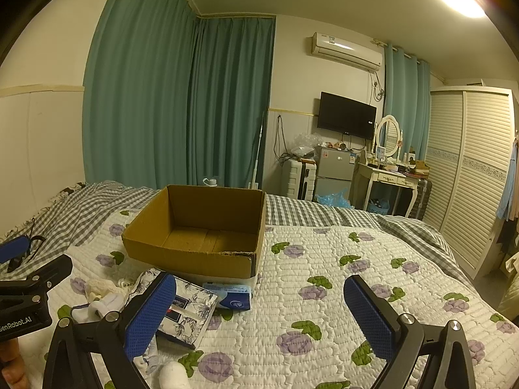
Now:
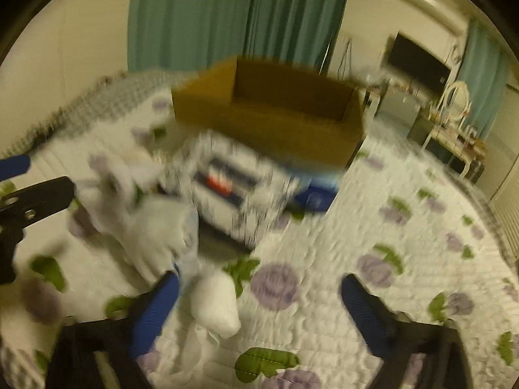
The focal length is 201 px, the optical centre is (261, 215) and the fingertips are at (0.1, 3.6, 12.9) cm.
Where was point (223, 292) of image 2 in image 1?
[179, 374]
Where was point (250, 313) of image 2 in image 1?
[201, 385]
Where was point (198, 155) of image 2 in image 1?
[146, 286]
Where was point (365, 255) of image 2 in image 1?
[285, 333]
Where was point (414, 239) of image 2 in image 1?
[333, 306]
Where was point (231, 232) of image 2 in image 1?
[176, 337]
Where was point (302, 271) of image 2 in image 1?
[233, 355]
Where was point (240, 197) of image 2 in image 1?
[177, 312]
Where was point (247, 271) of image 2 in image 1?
[195, 359]
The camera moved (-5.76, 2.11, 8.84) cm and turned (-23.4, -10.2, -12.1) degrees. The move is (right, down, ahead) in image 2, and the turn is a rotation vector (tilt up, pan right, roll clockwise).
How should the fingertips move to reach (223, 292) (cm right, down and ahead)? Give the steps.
In image 1: (179, 374)
Lens distortion: too large to triangulate
Estimated depth: about 13.4 cm
Right of the camera: about -2.7 cm
Down from the camera: about 5.5 cm
From the fingertips = (right, down, depth) - fingertips = (-2.7, 5.5, 13.4) - (0.1, 3.6, 12.9) = (-2.8, 1.9, 0.5) cm
Between the fingers? no
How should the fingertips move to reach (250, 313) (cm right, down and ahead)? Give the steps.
In image 1: (201, 385)
Lens distortion: too large to triangulate
Estimated depth: about 14.8 cm
Right of the camera: about -0.9 cm
Down from the camera: about 7.8 cm
From the fingertips = (right, down, depth) - fingertips = (-0.9, 7.8, 14.8) - (0.1, 3.6, 12.9) = (-1.0, 4.2, 1.9) cm
Between the fingers? no
